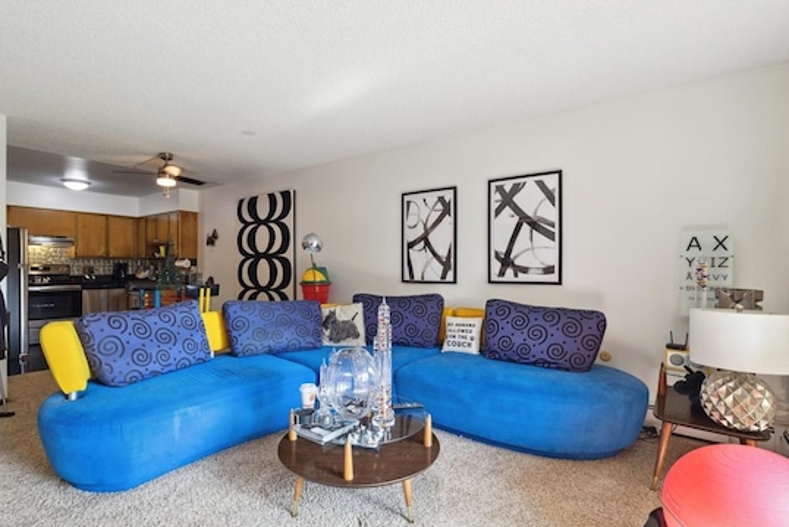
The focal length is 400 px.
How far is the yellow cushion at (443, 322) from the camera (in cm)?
351.2
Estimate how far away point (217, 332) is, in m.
3.268
